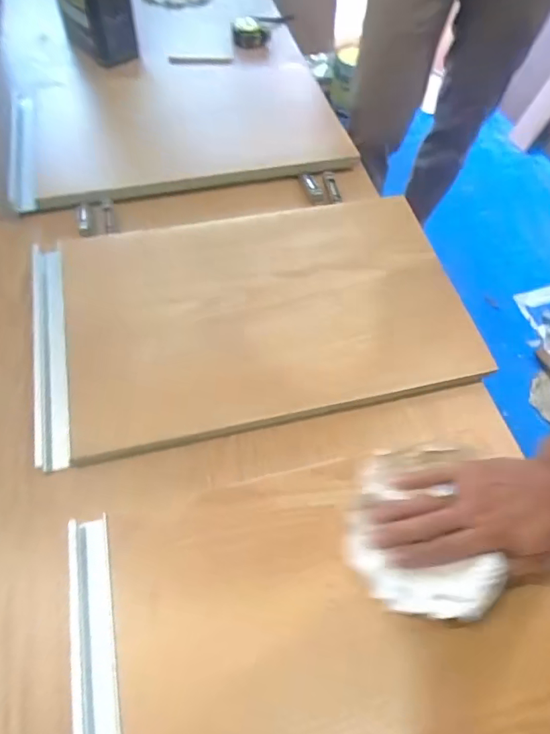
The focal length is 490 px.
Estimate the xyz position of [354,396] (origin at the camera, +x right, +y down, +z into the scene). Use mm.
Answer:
(94, 35, 580)

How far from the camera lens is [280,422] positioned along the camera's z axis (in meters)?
0.564

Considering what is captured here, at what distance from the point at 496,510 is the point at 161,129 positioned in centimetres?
85.8

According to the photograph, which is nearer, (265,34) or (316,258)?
(316,258)

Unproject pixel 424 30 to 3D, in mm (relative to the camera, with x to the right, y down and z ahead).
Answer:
(273, -616, 896)

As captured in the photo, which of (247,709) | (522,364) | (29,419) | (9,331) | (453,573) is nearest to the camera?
(247,709)

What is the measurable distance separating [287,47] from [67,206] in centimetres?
63.0

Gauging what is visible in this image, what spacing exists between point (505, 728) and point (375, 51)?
1.085 metres

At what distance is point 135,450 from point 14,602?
0.175m

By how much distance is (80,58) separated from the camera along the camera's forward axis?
3.128 ft

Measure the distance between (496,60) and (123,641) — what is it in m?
1.264

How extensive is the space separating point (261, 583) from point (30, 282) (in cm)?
47.5

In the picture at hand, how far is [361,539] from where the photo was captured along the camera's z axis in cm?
47.8

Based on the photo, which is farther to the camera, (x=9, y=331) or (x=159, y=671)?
(x=9, y=331)

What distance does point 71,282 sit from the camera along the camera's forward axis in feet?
2.043

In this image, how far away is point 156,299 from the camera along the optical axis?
2.055 ft

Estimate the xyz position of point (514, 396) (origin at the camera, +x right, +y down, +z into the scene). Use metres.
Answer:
(0.639, 0.080, 1.308)

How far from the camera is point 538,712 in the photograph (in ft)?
1.335

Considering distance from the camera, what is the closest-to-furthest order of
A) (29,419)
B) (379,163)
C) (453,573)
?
(453,573) < (29,419) < (379,163)

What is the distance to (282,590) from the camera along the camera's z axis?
1.491 feet

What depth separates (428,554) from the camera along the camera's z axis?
45.7cm

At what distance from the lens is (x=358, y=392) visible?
0.581 meters
